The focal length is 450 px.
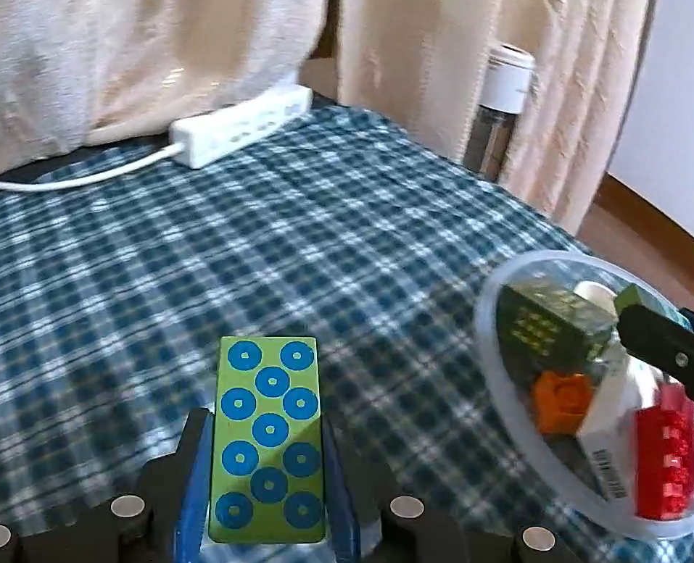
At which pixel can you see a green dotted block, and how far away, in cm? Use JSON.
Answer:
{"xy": [268, 446], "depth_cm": 10.6}

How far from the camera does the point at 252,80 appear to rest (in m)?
0.385

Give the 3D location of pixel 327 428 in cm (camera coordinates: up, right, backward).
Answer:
(-3.7, -0.4, -10.8)

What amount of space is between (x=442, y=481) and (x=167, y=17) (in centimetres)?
48.4

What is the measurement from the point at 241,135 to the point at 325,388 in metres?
0.296

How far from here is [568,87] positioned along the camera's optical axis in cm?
102.0

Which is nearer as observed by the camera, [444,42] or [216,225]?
[216,225]

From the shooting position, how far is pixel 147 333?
245mm

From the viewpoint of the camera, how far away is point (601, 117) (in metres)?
1.154

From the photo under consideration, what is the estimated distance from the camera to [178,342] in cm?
24.5

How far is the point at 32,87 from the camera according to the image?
288 mm

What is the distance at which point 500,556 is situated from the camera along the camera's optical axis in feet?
0.219

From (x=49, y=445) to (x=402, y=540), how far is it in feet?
0.643

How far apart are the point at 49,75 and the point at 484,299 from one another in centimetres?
37.7

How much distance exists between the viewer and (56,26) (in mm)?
260

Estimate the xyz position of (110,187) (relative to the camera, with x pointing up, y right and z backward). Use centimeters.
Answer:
(8.9, -21.0, -35.9)

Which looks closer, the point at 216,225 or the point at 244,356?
the point at 244,356

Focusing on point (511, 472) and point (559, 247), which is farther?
point (559, 247)
